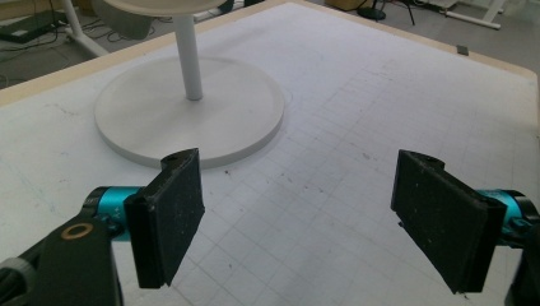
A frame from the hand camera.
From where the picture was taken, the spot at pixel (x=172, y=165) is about 9cm away.
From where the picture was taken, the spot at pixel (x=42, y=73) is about 143cm away.
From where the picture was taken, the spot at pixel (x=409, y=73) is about 44cm away.
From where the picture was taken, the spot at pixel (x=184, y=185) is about 9cm away.
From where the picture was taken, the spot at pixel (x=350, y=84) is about 40cm away.
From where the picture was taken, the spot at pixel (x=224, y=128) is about 29cm away.
